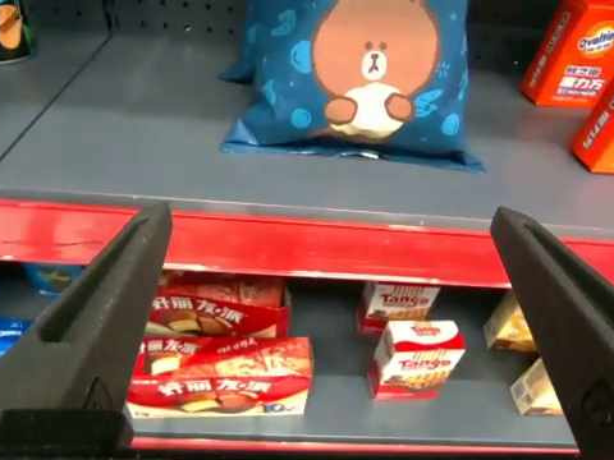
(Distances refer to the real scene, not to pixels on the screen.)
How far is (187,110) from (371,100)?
0.168 meters

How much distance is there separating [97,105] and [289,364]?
0.364 meters

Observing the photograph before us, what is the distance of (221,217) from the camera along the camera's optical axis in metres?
0.274

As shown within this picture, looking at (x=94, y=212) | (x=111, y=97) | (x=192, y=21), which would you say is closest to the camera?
(x=94, y=212)

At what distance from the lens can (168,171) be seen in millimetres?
299

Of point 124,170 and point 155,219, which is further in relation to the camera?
point 124,170

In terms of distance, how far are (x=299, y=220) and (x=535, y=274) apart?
18.6cm

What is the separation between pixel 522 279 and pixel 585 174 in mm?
305

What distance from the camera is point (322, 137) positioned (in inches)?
12.69

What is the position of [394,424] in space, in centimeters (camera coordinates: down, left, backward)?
(28.3, -12.7, -60.3)

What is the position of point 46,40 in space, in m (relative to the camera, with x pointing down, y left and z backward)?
(-0.207, 0.284, -0.454)

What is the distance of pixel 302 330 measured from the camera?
687mm

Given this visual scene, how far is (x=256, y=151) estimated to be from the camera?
1.064 ft

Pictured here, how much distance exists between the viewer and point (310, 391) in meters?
0.622

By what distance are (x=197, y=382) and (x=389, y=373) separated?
0.255m

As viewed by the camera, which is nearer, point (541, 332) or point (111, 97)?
point (541, 332)

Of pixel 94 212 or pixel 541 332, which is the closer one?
pixel 541 332

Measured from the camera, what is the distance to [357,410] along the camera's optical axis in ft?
2.003

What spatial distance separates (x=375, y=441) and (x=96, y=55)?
1.946 feet

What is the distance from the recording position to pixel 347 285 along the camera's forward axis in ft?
2.472

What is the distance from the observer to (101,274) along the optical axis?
9.2 cm

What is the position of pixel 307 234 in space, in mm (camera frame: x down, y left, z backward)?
(3, -1, -280)

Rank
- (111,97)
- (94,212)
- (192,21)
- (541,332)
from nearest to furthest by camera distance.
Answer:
(541,332), (94,212), (111,97), (192,21)
